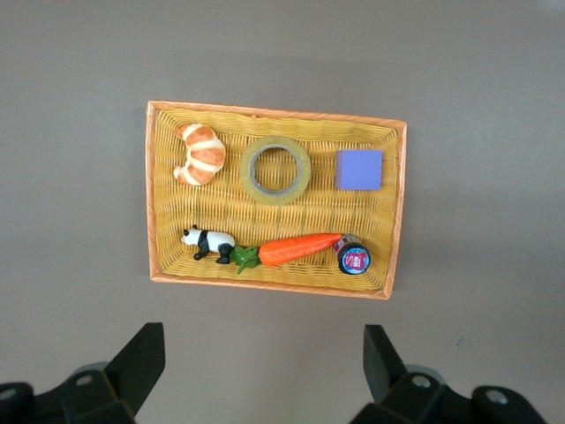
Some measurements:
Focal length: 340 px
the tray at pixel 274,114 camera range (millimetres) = 515
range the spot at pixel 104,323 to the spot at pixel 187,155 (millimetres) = 353
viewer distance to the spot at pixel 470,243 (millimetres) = 604
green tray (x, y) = Green tray not visible
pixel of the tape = 247,172
